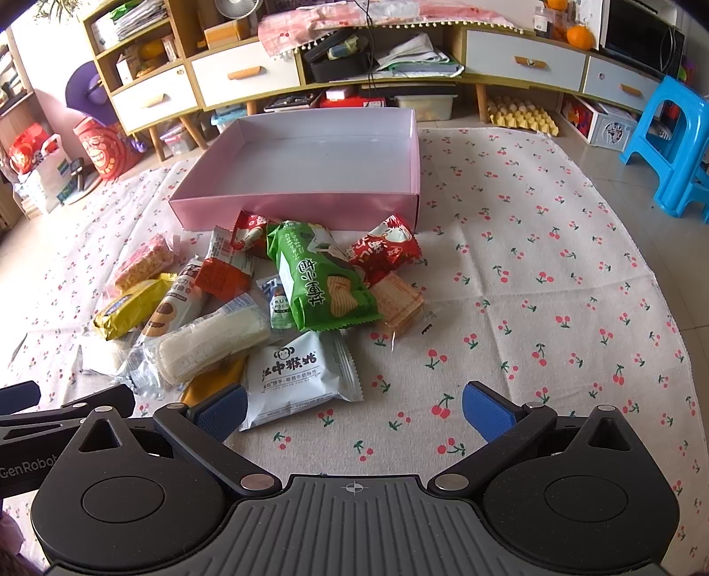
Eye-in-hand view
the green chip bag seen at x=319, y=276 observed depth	20.6 centimeters.
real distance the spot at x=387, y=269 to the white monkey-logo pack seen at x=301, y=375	10.7 centimeters.
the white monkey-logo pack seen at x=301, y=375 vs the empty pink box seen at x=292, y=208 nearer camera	The white monkey-logo pack.
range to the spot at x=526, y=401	19.8 centimeters.
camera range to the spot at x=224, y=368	21.5 centimeters.
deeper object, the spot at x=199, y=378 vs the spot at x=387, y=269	The spot at x=387, y=269.
